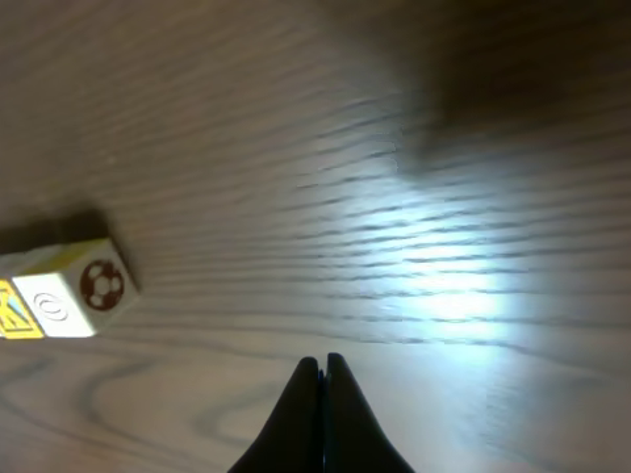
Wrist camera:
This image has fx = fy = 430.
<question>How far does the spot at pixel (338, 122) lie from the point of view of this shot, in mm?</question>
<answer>123</answer>
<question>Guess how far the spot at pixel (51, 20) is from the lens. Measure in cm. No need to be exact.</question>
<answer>14</answer>
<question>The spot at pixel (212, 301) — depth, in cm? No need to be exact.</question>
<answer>18</answer>
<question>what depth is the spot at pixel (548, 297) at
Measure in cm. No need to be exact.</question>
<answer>12</answer>
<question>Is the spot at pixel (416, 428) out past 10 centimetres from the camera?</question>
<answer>yes</answer>
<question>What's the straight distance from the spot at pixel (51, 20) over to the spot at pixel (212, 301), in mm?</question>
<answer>115</answer>
